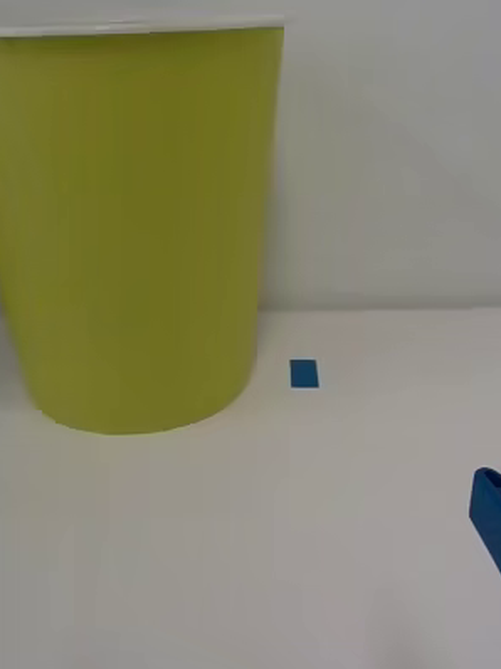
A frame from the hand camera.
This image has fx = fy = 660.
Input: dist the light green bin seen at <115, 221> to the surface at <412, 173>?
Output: 27.0cm
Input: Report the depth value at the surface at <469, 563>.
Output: 31.5cm
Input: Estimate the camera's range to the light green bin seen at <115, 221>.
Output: 32.8cm
